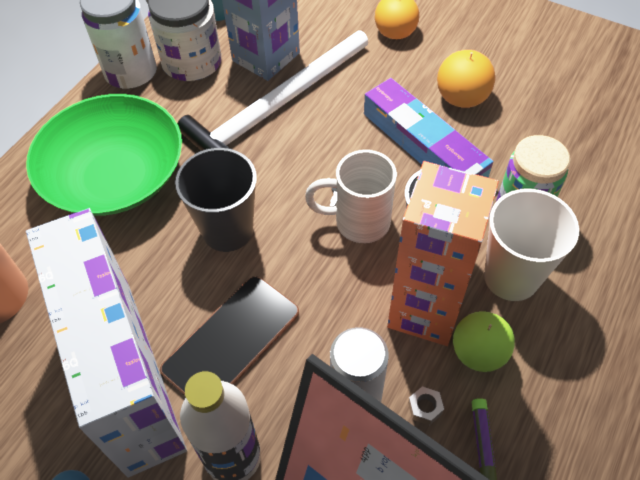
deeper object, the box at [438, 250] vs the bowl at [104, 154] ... The bowl
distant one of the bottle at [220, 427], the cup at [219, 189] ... The cup
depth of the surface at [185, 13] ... 91.6 centimeters
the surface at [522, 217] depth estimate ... 78.4 centimeters
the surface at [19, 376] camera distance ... 76.6 centimeters
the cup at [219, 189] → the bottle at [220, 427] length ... 34.8 centimeters
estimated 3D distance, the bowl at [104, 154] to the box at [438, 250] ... 51.0 centimeters
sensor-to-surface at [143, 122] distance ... 93.1 centimeters
